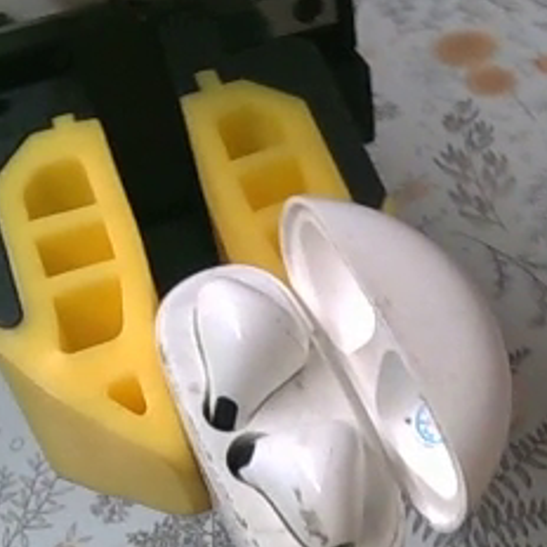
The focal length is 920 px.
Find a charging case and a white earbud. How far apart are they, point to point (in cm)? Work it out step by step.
Charging case: at (409, 364), depth ≈ 10.8 cm
White earbud: at (310, 477), depth ≈ 10.9 cm
Difference across the image ≈ 1.8 cm
Depth difference = 10.9 − 10.8 = 0.1 cm
Distance = √(difference across the image² + depth difference²) = √(1.8² + 0.1²) = 1.8 cm
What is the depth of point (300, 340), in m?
0.12
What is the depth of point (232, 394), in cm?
11.7
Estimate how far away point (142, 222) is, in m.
0.19
